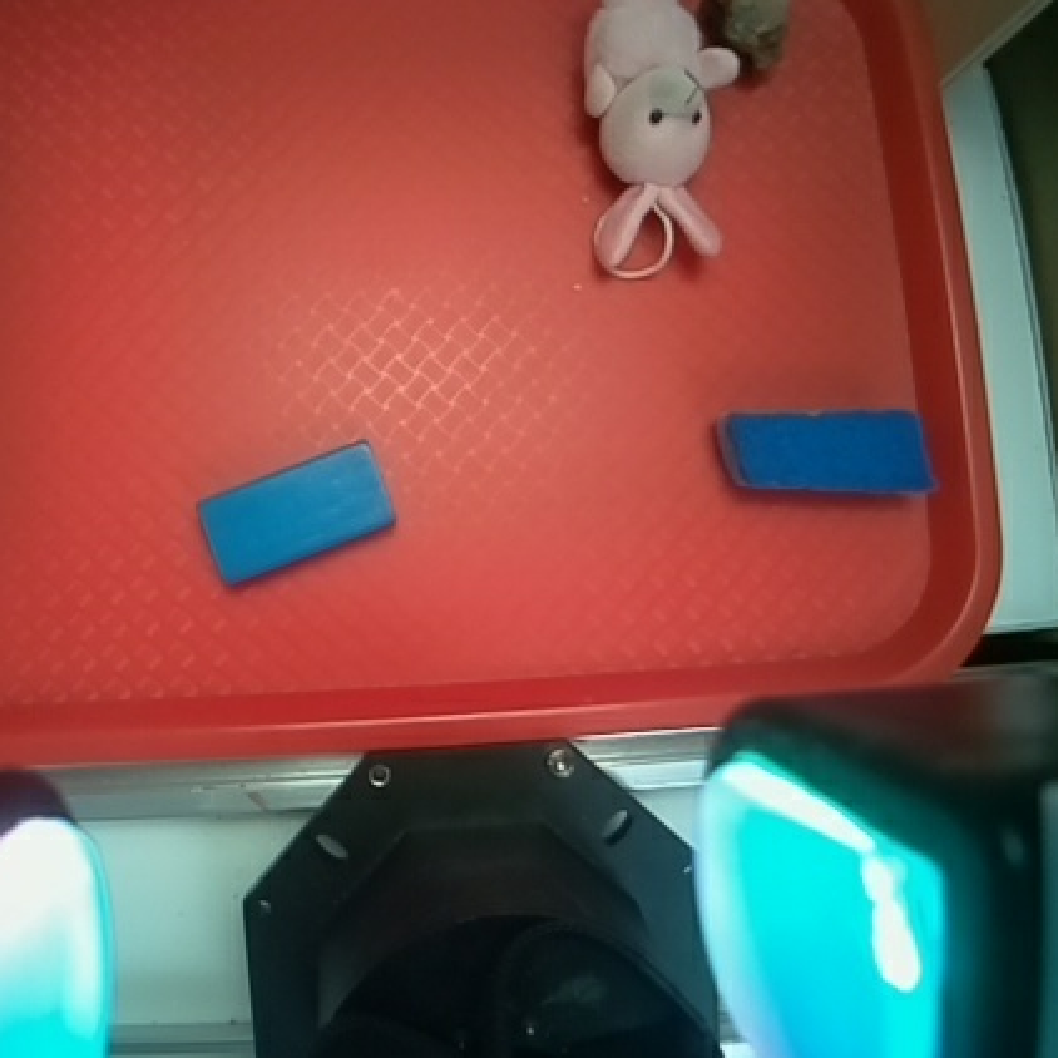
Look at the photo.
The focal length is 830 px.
(1) Suppose a straight sweep across the picture passes the blue sponge at (x=838, y=450) and then the plush toy at (x=648, y=66). Does it end on the right or left side?
[A] right [B] left
Solution: B
(2) If the blue sponge at (x=838, y=450) were turned to face away from the plush toy at (x=648, y=66), which way would it face in the image, left or right?
[A] right [B] left
Solution: A
